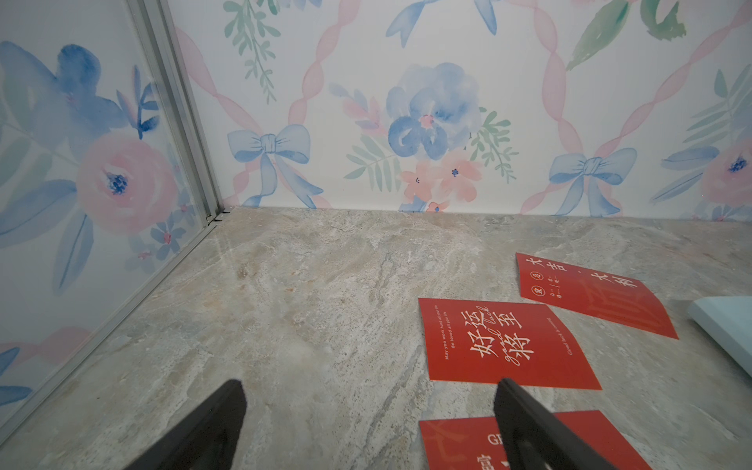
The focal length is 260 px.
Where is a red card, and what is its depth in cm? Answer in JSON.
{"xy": [489, 341], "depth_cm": 24.5}
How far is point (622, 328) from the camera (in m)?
0.27
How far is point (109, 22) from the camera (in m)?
0.32
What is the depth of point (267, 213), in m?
0.45
